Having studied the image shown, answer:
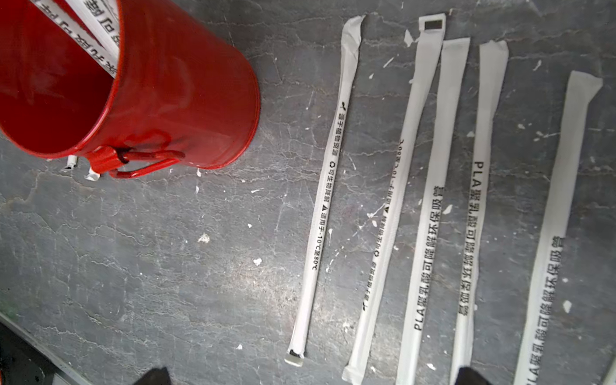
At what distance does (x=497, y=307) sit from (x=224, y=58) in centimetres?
22.7

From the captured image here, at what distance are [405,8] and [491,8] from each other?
49 millimetres

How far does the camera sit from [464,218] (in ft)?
0.601

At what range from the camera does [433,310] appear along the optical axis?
190 mm

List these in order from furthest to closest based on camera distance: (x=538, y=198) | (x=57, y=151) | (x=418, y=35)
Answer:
(x=418, y=35) → (x=538, y=198) → (x=57, y=151)

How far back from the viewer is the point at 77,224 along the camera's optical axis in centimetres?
29.7

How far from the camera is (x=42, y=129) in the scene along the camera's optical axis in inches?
6.14

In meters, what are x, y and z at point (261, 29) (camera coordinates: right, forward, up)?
(-0.034, 0.226, 0.111)

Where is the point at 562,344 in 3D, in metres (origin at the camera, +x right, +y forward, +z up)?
(0.154, 0.167, -0.086)

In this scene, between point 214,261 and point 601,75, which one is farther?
point 214,261

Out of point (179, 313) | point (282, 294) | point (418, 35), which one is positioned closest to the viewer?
point (418, 35)

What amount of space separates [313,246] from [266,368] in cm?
10.7

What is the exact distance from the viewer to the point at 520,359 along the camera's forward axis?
0.172m

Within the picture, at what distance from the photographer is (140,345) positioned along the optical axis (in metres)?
0.277

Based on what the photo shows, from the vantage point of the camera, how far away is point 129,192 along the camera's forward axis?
27.3 cm

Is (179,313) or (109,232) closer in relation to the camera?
(179,313)

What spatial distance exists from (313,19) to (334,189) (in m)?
0.111

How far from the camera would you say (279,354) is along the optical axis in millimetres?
229

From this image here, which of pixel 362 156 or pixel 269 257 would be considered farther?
pixel 269 257

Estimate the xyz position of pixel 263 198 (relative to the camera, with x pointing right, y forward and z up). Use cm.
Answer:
(-3.4, 23.0, -0.5)

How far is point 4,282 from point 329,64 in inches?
16.71

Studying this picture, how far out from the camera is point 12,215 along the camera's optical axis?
32.9 cm

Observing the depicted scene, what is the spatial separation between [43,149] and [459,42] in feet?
0.752
